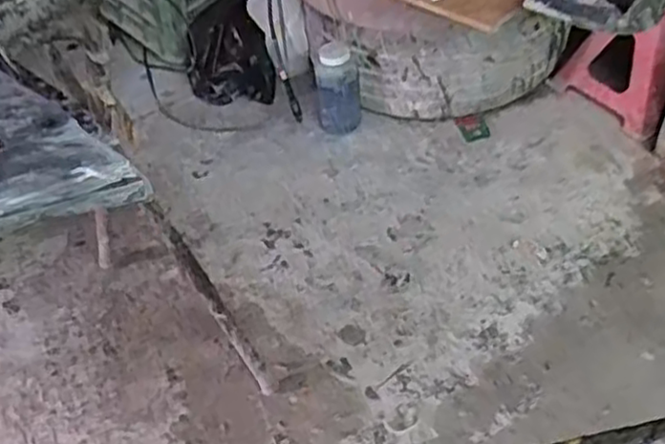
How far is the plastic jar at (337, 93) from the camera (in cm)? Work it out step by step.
Edges: (334, 40), (341, 134)
Actual size ≈ 20.1 cm
Size in the image = √((341 − 334)² + (134 − 40)²) = 94 px
Focal length ≈ 730 px
Depth = focal length × actual size / size in the image = 730 × 20.1 / 94 = 156.1 cm
